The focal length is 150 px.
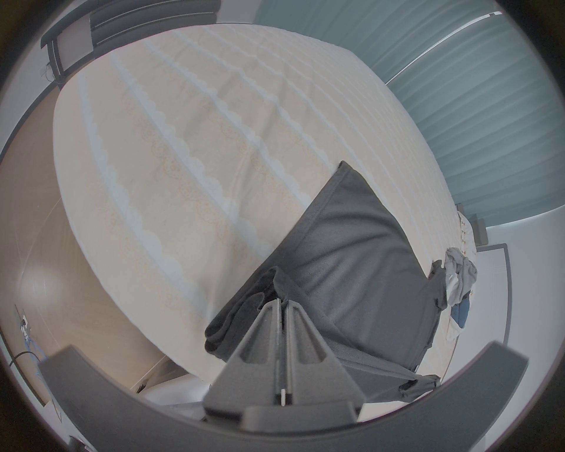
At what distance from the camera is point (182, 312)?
109 millimetres

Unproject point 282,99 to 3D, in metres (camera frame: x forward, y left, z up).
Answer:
(0.203, -0.001, 0.206)

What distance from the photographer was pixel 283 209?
0.168m

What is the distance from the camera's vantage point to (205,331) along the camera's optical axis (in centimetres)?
11.0

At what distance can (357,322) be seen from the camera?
17.6 centimetres

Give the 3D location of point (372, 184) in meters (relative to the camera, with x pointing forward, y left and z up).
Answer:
(0.251, -0.168, 0.077)

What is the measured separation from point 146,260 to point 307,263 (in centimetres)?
15.8

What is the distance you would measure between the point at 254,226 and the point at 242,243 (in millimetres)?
21

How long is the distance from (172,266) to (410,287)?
39.5 cm

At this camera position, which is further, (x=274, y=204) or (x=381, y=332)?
(x=381, y=332)

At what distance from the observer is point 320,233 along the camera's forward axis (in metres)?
0.176

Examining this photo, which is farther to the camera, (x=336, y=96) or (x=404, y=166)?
(x=404, y=166)

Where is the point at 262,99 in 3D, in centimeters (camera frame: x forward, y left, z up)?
(18.7, 2.8, 18.8)

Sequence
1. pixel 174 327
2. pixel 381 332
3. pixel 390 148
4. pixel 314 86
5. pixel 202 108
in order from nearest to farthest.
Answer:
1. pixel 174 327
2. pixel 202 108
3. pixel 381 332
4. pixel 314 86
5. pixel 390 148

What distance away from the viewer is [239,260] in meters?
0.139

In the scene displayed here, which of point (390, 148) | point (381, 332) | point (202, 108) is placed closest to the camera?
point (202, 108)

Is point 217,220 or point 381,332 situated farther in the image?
point 381,332

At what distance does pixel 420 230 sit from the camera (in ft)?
1.052

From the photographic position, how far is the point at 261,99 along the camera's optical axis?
18.6 centimetres

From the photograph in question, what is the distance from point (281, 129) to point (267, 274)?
7.30 inches

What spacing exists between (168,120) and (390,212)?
14.95 inches

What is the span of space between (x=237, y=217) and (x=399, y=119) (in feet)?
2.638

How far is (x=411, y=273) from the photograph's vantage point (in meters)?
0.249
